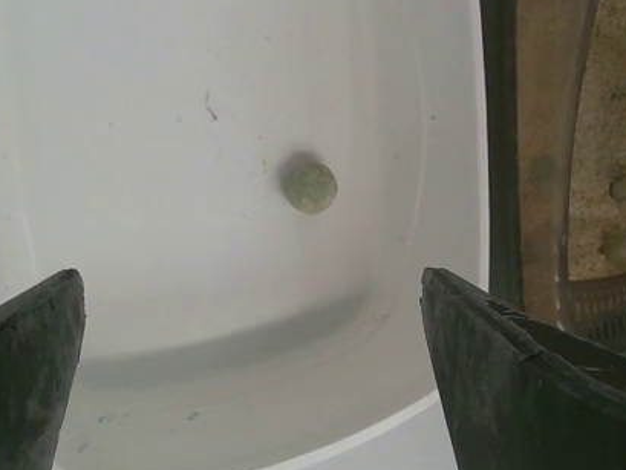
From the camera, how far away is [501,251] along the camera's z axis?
0.42 m

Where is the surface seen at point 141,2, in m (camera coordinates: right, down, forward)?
(-0.094, -0.128, 0.316)

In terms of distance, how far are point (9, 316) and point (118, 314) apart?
22.7cm

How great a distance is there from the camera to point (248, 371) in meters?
0.37

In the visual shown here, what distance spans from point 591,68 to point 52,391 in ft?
1.76

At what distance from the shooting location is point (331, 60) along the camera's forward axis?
387 mm

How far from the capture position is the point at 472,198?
36.6cm

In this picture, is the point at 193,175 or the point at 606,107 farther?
the point at 606,107

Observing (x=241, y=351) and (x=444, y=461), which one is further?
(x=444, y=461)

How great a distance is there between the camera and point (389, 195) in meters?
0.41

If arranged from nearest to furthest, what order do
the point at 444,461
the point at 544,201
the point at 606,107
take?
the point at 544,201
the point at 444,461
the point at 606,107

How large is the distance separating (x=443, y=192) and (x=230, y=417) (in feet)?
0.62

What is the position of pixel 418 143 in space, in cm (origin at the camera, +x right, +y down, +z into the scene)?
(6.8, -6.0, 39.2)

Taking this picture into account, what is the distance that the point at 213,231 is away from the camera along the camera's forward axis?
352mm

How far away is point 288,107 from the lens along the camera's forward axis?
37.3 cm

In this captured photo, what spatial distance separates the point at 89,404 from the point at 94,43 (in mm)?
193

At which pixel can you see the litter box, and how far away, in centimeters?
(504, 71), 40.1 centimeters

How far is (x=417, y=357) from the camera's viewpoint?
0.38m
